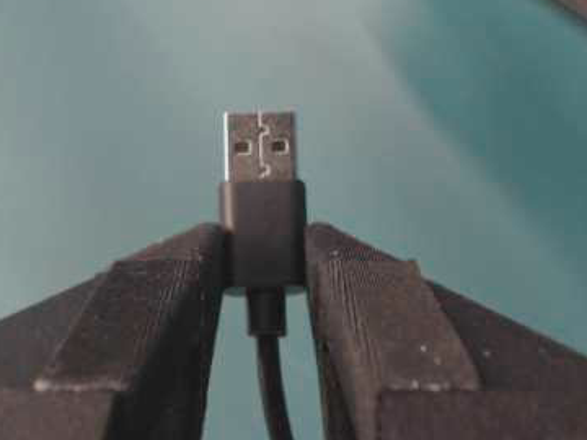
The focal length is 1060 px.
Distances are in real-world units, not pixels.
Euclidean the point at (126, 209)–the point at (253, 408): 2.7 inches.
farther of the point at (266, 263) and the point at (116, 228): The point at (116, 228).
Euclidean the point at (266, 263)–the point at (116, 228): 4.9 inches.
